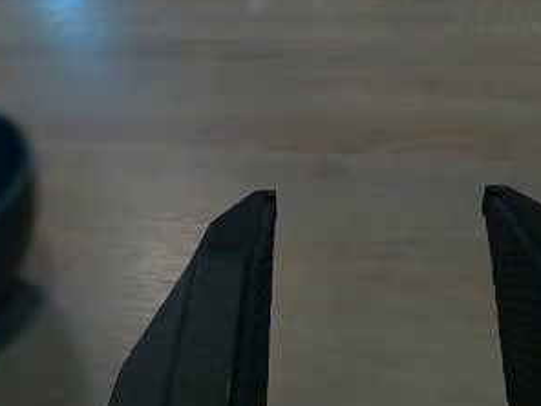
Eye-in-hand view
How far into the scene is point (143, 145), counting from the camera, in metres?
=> About 0.39 metres.
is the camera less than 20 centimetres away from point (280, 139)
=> No.
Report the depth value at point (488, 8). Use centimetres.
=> Estimated at 46 centimetres.
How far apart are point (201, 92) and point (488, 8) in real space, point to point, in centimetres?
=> ~19 centimetres
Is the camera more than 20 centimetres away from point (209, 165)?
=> Yes.
